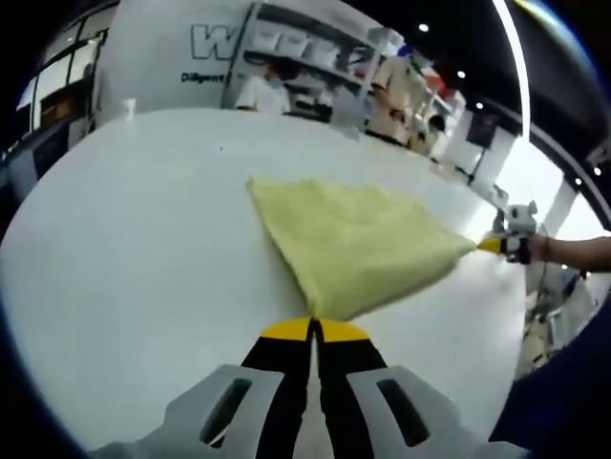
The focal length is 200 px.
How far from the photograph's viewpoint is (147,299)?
11.2 cm

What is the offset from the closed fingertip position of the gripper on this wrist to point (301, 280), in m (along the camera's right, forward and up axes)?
(-0.005, 0.035, 0.009)

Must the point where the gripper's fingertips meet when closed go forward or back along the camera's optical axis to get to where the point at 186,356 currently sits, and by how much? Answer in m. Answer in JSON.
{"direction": "back", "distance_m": 0.029}

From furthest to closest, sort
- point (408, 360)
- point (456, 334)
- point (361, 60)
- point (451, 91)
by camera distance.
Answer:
point (451, 91) > point (361, 60) > point (456, 334) > point (408, 360)

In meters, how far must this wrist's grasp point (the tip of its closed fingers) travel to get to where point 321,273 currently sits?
0.05

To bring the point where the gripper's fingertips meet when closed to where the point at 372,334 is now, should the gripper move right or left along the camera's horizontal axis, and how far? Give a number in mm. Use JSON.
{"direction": "right", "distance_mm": 55}

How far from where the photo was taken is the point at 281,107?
1.47 m

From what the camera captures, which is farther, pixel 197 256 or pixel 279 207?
pixel 279 207

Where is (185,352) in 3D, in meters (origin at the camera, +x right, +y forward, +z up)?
(-0.083, 0.098, -0.082)

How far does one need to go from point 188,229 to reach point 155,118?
65.9 cm

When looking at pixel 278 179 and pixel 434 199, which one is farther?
pixel 434 199

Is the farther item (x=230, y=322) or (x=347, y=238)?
(x=347, y=238)

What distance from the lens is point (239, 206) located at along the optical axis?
23.5cm

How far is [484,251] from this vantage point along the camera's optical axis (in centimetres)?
38.5

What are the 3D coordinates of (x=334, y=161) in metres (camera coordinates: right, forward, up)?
(0.060, 0.485, 0.169)

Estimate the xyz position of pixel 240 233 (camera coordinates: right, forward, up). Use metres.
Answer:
(-0.073, 0.201, -0.005)

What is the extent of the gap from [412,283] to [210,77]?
106.81 inches

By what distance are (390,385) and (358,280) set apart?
12.4cm

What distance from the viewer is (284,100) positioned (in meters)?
1.50

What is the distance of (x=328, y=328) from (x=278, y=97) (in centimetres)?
175.2

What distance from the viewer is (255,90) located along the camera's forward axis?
1.25 m

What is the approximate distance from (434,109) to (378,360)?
4.63 m

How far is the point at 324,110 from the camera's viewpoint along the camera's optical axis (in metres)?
2.02

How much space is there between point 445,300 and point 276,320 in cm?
20.7

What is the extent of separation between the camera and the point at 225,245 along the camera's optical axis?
182 millimetres

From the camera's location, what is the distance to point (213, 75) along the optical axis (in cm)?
168.5

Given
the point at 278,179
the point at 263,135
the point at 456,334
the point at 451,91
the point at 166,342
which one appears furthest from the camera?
the point at 451,91
